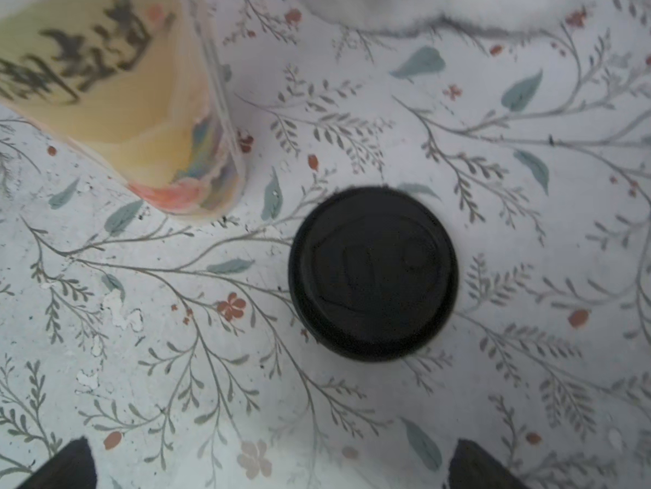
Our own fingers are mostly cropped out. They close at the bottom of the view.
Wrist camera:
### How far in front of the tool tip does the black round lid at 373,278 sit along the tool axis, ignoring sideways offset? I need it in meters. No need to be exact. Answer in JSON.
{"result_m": 0.10}

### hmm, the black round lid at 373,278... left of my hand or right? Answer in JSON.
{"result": "right"}

